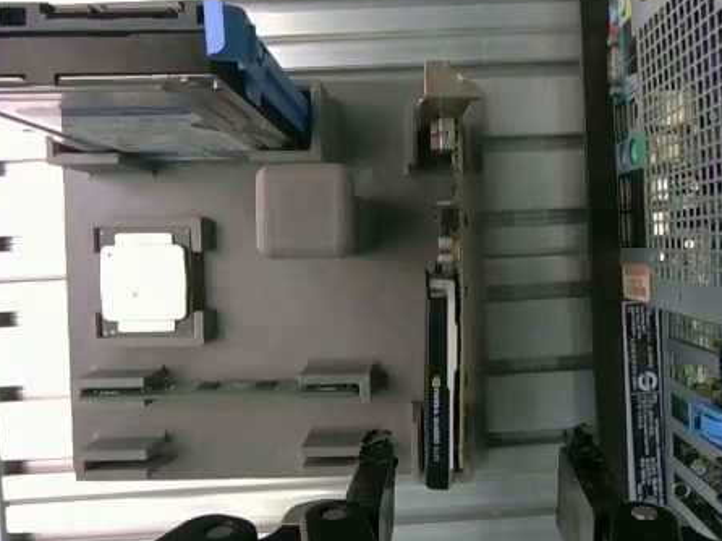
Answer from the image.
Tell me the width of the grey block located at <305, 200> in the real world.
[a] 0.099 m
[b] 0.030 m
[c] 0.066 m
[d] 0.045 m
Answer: b
